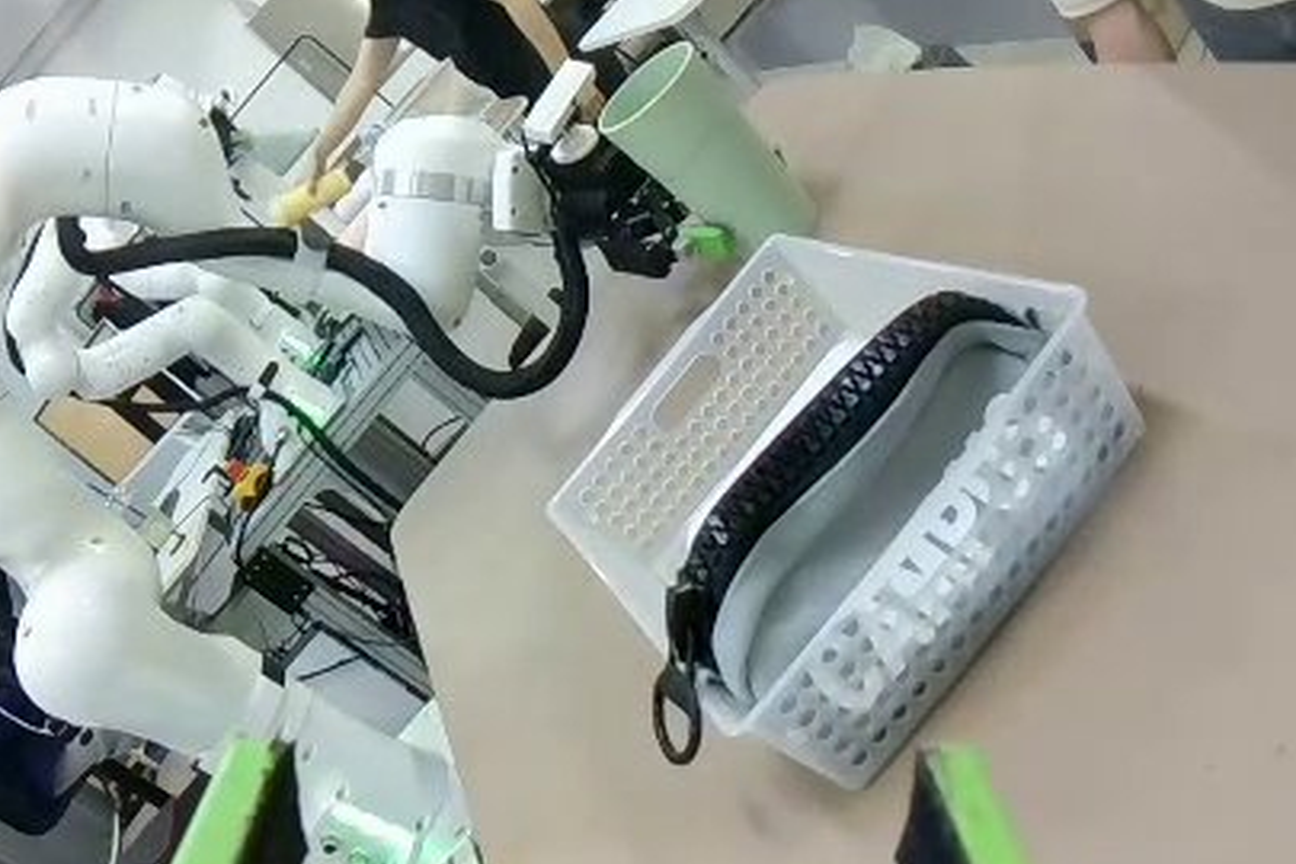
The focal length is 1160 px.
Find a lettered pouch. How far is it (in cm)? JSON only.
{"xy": [865, 472], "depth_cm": 44.0}
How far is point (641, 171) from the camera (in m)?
0.804
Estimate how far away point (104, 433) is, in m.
2.896
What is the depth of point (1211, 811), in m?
0.302
